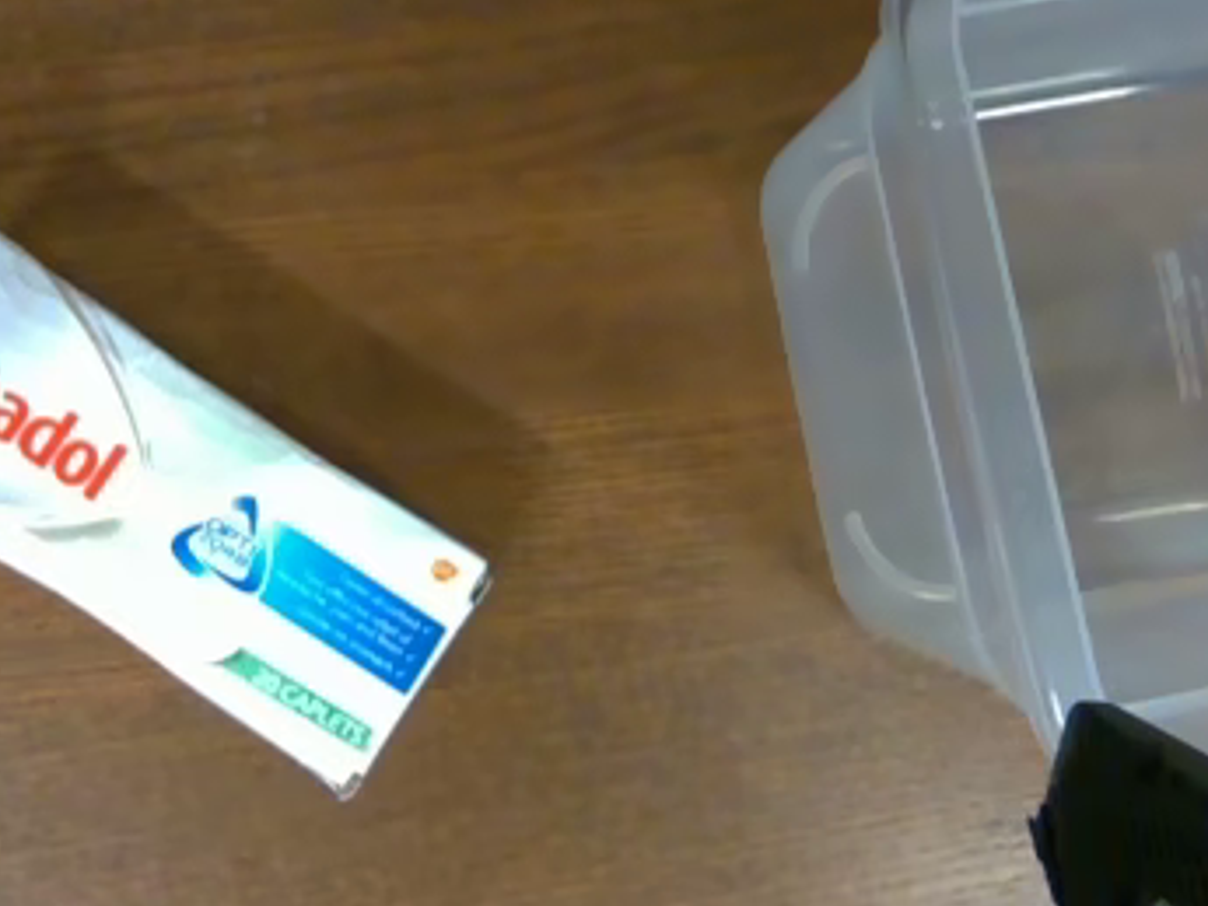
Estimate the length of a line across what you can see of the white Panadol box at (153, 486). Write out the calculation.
Actual size ≈ 4.5 cm
Edge pixels: (76, 603), (218, 390)
Size in pixels = √((218 - 76)² + (603 - 390)²) = 256 px
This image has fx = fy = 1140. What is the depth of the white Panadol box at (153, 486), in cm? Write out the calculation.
Depth = focal length × actual size / size in pixels = 1140 × 4.5 / 256 = 20.0 cm
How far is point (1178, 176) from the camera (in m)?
0.263
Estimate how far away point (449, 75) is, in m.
0.249
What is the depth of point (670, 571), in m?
0.244
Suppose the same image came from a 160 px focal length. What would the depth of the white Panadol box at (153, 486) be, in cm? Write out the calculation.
Depth = focal length × actual size / size in pixels = 160 × 4.5 / 256 = 2.8 cm
